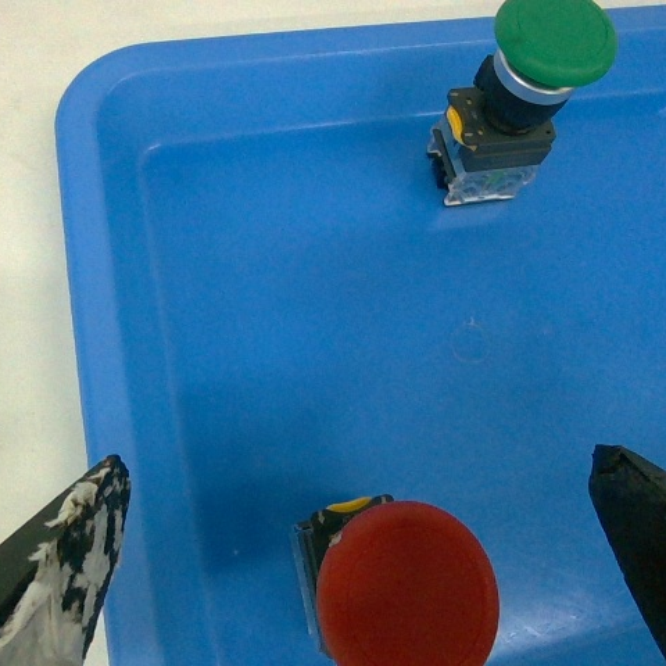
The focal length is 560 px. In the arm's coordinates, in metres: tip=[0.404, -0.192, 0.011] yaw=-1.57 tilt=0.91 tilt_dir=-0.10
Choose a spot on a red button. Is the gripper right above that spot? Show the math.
Red button: pixel (404, 587)
Going straight down, the gripper lands at: (323, 510)
Error right in the picture ≈ 0.011 m
Error up in the picture ≈ -0.019 m
Picture right, in the arm's axes = (cos(yaw), sin(yaw)) = (cos(-1.57), sin(-1.57)) = (0.001, -1.000)
Picture up, in the arm's axes = (-sin(yaw), cos(yaw)) = (1.000, 0.001)
Move = error right × picture right + error up × picture up = 0.011 × (0.001, -1.000) + (-0.019) × (1.000, 0.001) = (-0.019, -0.011) m
New position = tip + move = (0.404, -0.192) + (-0.019, -0.011) = (0.385, -0.203) m
Length of the move = √((-0.019)² + (-0.011)²) = 0.022 m
Lined up (within 0.02 m)? 0.022 ≥ 0.02, so no
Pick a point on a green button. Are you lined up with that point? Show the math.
Green button: pixel (554, 39)
Going straight down, the gripper lands at: (323, 510)
Error right in the picture ≈ 0.070 m
Error up in the picture ≈ 0.133 m
Picture right, in the arm's axes = (cos(yaw), sin(yaw)) = (cos(-1.57), sin(-1.57)) = (0.001, -1.000)
Picture up, in the arm's axes = (-sin(yaw), cos(yaw)) = (1.000, 0.001)
Move = error right × picture right + error up × picture up = 0.070 × (0.001, -1.000) + 0.133 × (1.000, 0.001) = (0.133, -0.070) m
New position = tip + move = (0.404, -0.192) + (0.133, -0.070) = (0.537, -0.262) m
Length of the move = √(0.133² + (-0.070)²) = 0.150 m
Lined up (within 0.02 m)? 0.150 ≥ 0.02, so no
